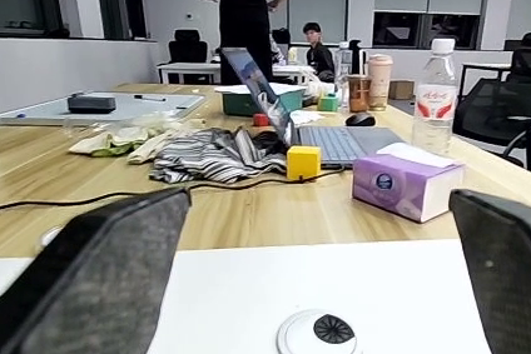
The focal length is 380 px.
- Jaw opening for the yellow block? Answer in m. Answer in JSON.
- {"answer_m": 0.050}
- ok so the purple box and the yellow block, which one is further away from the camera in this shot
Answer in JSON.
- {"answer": "yellow block"}
